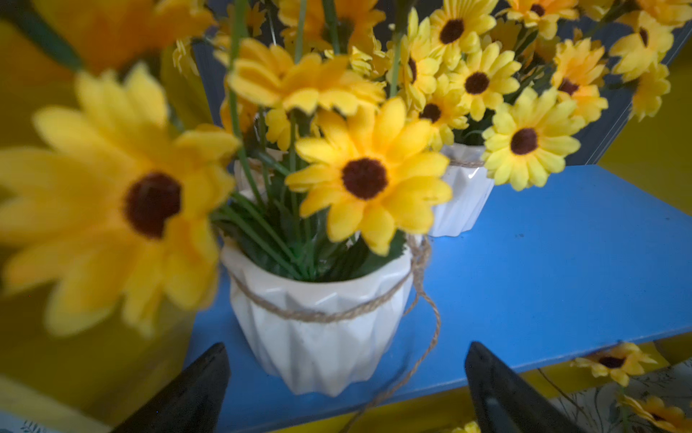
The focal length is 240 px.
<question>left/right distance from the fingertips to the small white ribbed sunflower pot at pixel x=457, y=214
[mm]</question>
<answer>Right by 93 millimetres.</answer>
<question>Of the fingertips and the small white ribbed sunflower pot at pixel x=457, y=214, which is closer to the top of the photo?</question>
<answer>The small white ribbed sunflower pot at pixel x=457, y=214.</answer>
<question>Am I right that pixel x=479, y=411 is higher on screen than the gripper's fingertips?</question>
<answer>No.</answer>
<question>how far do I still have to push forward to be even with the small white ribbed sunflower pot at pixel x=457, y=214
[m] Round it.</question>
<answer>0.12 metres.</answer>
